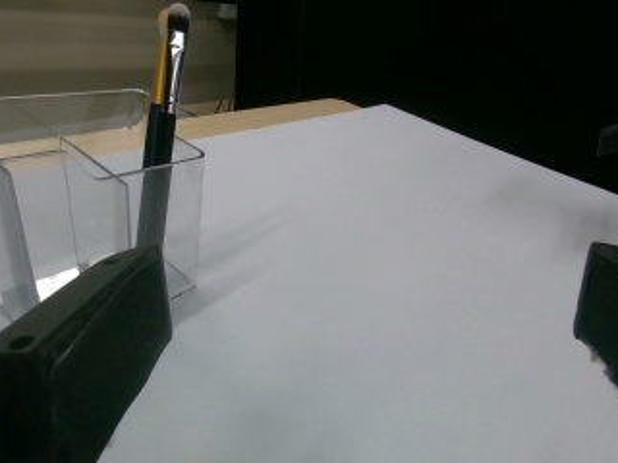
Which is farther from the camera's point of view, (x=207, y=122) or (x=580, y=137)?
(x=580, y=137)

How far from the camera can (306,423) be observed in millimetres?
192

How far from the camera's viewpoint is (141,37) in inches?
60.39

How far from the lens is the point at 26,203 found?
155mm

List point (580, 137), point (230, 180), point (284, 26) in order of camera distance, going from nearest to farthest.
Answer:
point (230, 180) < point (580, 137) < point (284, 26)

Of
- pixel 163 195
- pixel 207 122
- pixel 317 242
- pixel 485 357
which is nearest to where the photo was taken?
pixel 163 195

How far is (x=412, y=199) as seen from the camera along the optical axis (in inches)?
16.22

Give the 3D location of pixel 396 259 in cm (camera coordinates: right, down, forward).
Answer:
(6.8, 2.1, 31.7)

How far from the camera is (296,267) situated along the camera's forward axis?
289mm

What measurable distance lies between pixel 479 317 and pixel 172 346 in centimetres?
19.4

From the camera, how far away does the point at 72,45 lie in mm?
1363

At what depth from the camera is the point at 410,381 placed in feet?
0.728

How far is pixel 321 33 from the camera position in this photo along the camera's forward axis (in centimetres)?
144.2

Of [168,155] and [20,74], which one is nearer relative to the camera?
[168,155]

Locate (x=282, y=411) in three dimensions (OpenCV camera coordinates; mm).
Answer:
(-12, 84, 195)

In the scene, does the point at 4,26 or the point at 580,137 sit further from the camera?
the point at 4,26

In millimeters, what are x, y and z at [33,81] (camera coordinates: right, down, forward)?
(-844, -460, 1324)

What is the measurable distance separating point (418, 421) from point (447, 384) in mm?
33

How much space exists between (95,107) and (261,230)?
0.461 ft

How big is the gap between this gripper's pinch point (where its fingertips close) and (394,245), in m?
0.229

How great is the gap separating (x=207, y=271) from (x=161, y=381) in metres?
0.084

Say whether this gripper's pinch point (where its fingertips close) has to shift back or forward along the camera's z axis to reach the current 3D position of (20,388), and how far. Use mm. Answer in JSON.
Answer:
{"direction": "back", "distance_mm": 57}

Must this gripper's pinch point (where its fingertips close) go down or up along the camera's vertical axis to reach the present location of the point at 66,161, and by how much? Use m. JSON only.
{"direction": "up", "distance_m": 0.033}

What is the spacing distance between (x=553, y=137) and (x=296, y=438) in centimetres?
108.4

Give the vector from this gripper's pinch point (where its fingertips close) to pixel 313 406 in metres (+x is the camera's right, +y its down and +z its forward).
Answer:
(-0.013, 0.076, 0.087)

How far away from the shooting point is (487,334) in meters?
0.264

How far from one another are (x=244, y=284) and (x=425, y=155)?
348mm
